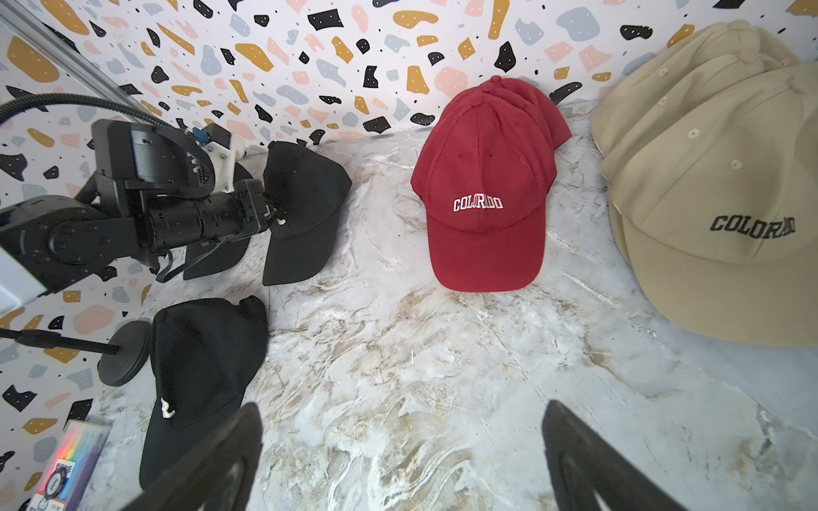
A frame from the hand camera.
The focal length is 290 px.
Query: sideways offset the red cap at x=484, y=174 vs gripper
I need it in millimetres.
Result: right 102
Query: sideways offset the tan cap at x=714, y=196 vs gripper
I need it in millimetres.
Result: right 314
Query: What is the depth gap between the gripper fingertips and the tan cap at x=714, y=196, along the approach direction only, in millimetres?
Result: 224
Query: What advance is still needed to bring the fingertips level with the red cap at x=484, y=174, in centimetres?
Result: 31.2
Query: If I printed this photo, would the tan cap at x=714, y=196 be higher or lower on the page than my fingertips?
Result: higher
